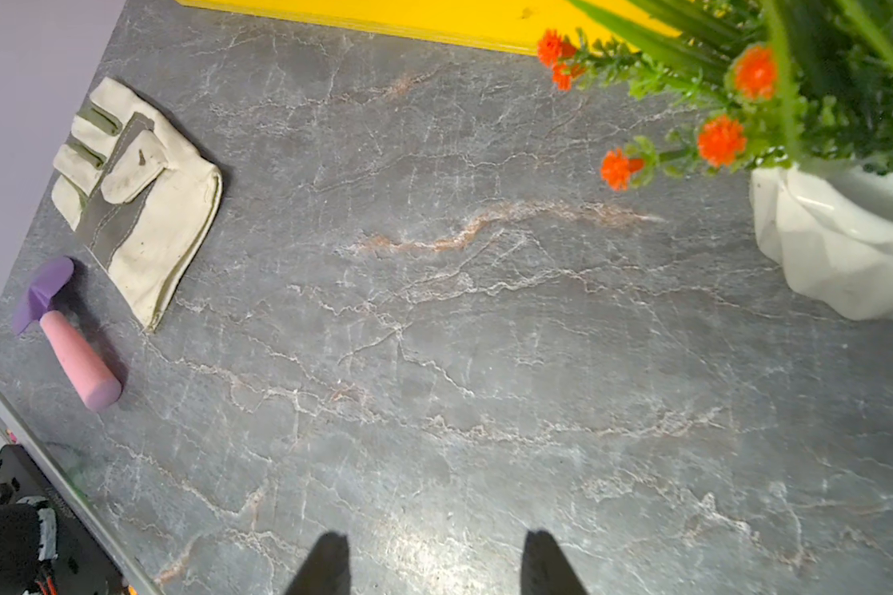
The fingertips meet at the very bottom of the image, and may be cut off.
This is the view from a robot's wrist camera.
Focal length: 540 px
sideways and up-down gripper shift to the white faceted orange-flowered pot near column 881, row 268 (centimetres; use signs: + is right and down): +13, -2
fingers to the white faceted orange-flowered pot near column 881, row 268 forward along the tool axis (centimetres): 8
